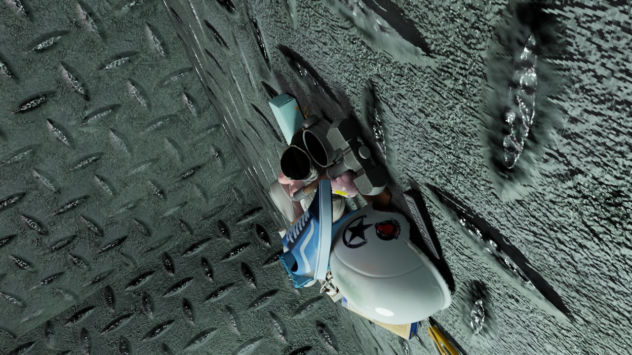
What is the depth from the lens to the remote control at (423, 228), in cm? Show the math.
Edge pixels: (409, 189), (439, 259)
Real size parallel to the image plane ≈ 12.9 cm
Size in the image = √((439 − 409)² + (259 − 189)²) = 76 px
Focal length ≈ 450 px
Depth = focal length × real size ÷ size in the image = 450 × 12.9 ÷ 76 = 76.4 cm
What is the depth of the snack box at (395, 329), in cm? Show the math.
Edge pixels: (341, 305), (417, 331)
Real size parallel to the image plane ≈ 20.7 cm
Size in the image = √((417 − 341)² + (331 − 305)²) = 80 px
Depth = focal length × real size ÷ size in the image = 450 × 20.7 ÷ 80 = 116.4 cm
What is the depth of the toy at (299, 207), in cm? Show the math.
Edge pixels: (270, 194), (355, 194)
Real size parallel to the image plane ≈ 23.1 cm
Size in the image = 355 − 270 = 85 px
Depth = focal length × real size ÷ size in the image = 450 × 23.1 ÷ 85 = 122.3 cm
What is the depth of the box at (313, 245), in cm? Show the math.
Edge pixels: (358, 209), (291, 281)
Real size parallel to the image plane ≈ 23.4 cm
Size in the image = √((358 − 291)² + (281 − 209)²) = 98 px
Depth = focal length × real size ÷ size in the image = 450 × 23.4 ÷ 98 = 107.4 cm
